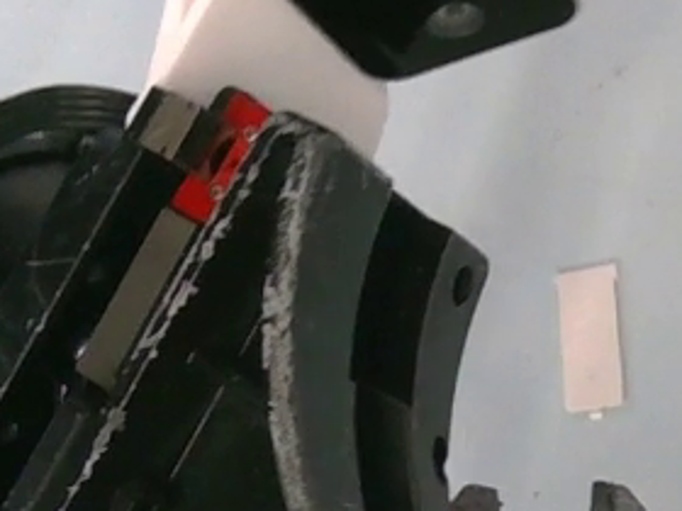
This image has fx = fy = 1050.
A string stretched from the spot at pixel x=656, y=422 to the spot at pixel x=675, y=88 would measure 151 millimetres.
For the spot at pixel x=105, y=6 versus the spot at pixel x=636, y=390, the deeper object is the spot at pixel x=105, y=6.
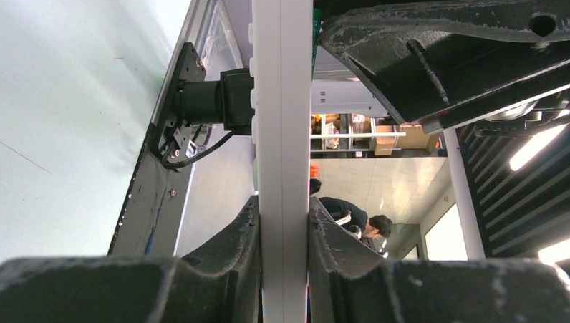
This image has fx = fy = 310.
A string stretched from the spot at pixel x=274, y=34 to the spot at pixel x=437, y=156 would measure 4728 millimetres.
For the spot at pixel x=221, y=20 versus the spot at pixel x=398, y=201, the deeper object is the spot at pixel x=398, y=201.
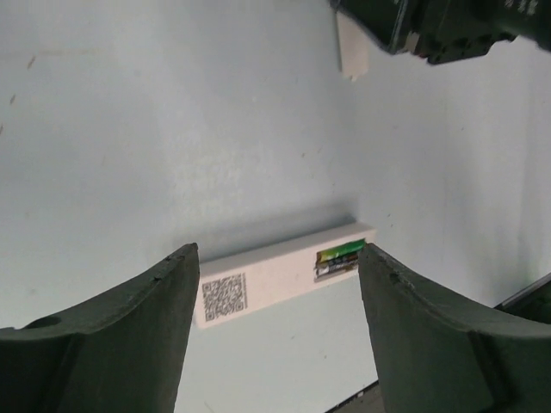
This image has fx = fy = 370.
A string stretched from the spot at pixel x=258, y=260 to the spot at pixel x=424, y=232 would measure 187 millimetres.
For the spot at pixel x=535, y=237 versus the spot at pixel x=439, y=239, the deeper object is the spot at pixel x=535, y=237.
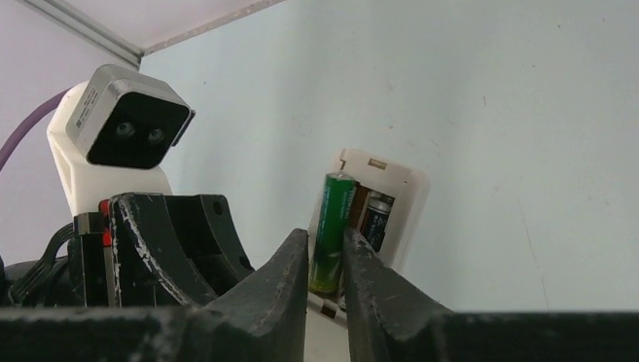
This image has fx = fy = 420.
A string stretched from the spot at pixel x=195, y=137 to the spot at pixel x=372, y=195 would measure 569 millimetres.
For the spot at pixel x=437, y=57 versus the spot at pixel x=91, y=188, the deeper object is the spot at pixel x=437, y=57.
